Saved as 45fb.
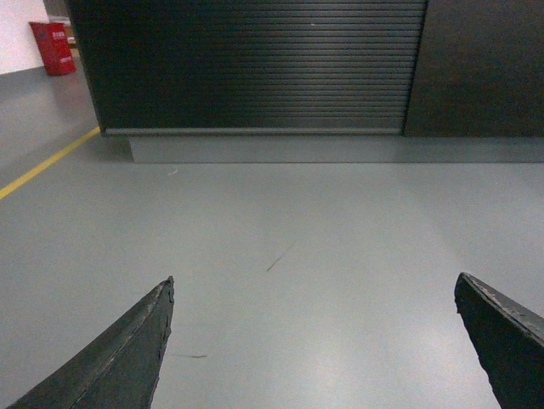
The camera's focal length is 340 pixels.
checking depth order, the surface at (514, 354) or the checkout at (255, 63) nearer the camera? The surface at (514, 354).
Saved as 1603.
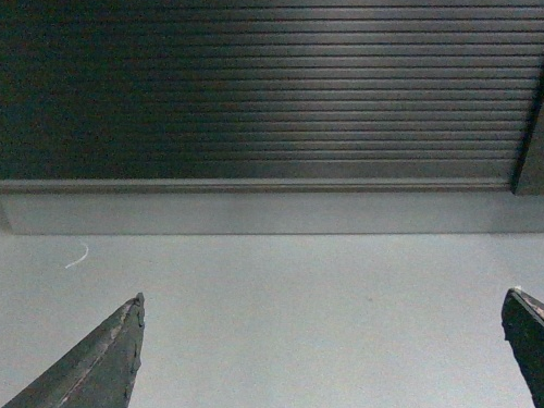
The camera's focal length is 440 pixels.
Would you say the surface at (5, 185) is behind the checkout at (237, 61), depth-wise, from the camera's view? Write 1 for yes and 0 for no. 1
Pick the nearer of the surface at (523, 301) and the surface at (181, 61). The surface at (523, 301).
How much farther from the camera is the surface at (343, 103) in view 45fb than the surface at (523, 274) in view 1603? 0.46 meters.
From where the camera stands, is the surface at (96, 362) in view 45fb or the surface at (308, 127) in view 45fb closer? The surface at (96, 362) in view 45fb.
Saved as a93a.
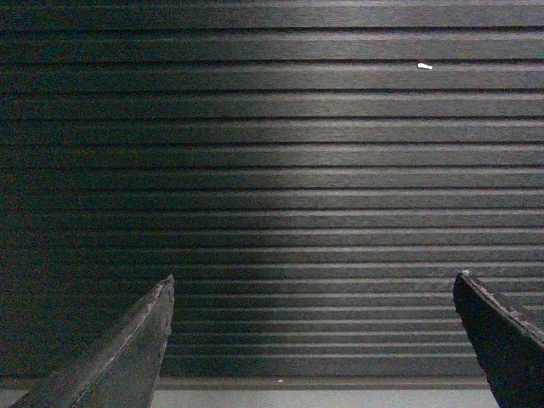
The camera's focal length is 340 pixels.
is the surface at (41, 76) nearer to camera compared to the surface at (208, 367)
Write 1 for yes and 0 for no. 1
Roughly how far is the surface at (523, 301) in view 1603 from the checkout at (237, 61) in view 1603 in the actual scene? 0.87 meters.
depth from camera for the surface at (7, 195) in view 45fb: 1.40 meters.
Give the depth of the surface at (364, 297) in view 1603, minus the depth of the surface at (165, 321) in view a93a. 0.86 meters.
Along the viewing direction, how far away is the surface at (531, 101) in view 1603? 0.91 meters.
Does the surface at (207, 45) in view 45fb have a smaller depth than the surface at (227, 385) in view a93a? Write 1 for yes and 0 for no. 0
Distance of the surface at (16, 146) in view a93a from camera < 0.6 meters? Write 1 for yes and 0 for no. 1
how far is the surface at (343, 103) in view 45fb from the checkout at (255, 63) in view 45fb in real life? 0.40 meters.
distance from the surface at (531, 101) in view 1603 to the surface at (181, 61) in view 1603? 0.73 meters.
